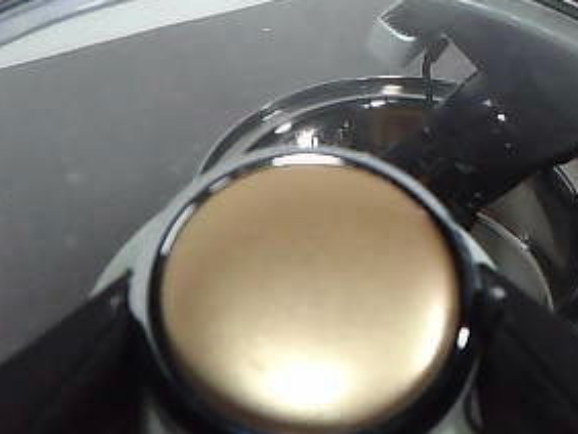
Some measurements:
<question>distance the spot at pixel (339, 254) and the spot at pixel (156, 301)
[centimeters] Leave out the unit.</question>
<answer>2.1</answer>
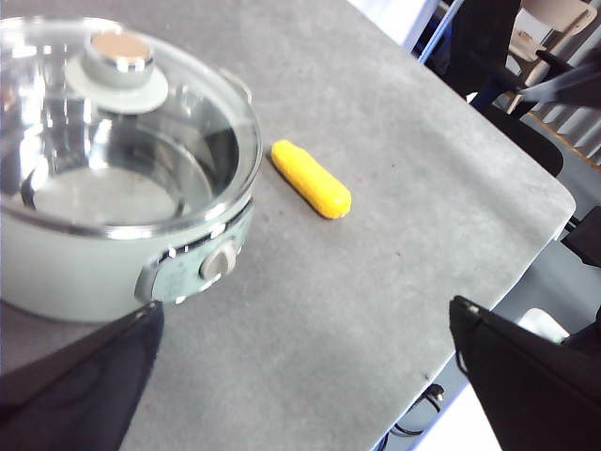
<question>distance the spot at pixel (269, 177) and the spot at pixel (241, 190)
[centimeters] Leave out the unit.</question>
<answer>22.5</answer>
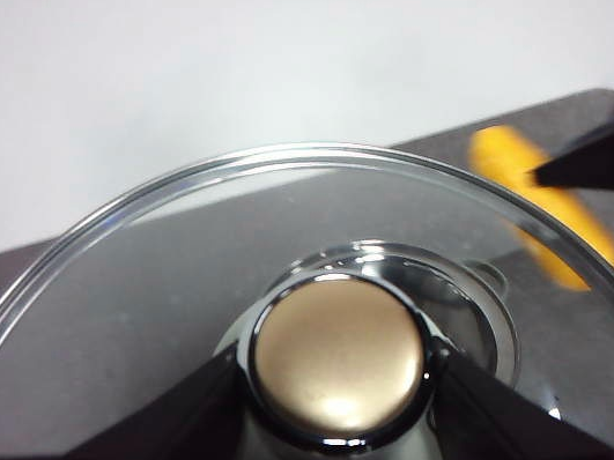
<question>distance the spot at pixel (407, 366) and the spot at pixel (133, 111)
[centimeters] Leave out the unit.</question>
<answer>69.3</answer>
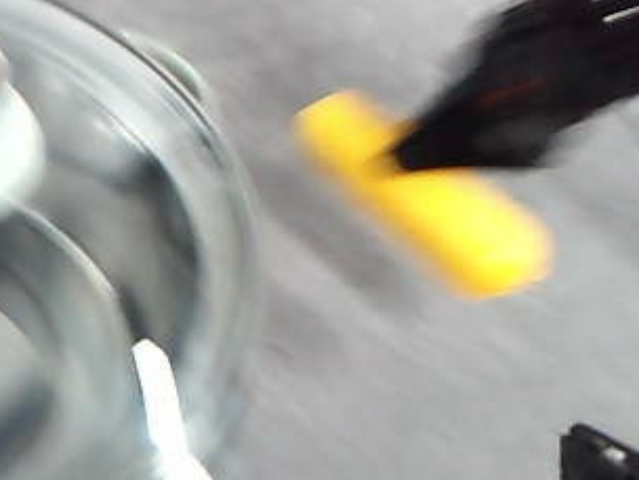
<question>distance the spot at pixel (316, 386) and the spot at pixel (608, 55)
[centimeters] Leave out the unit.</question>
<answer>21.0</answer>
